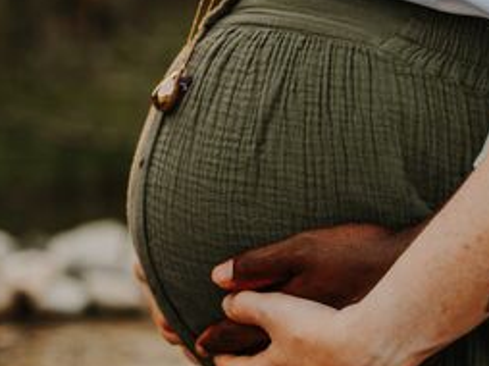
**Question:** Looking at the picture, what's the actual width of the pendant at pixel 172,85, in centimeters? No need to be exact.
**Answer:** 2 centimeters

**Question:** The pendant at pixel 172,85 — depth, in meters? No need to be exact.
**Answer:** 1.36 meters, roughly.

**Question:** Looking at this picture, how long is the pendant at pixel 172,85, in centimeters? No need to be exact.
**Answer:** Looks like 6 centimeters.

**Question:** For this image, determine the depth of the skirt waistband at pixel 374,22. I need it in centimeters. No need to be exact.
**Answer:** Roughly 125 centimeters.

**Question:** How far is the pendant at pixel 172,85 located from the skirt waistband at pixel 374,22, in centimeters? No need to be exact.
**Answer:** Just about 20 centimeters.

